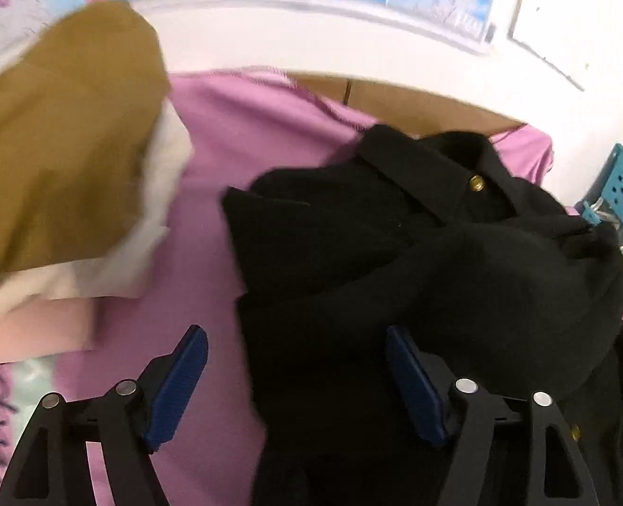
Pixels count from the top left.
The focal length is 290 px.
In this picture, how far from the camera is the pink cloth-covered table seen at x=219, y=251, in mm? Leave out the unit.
181
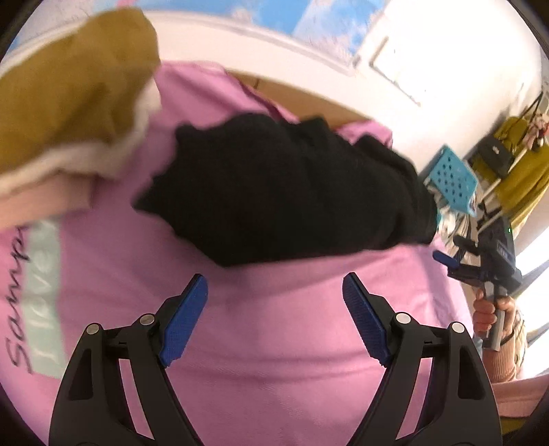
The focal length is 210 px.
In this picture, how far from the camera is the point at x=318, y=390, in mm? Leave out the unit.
119
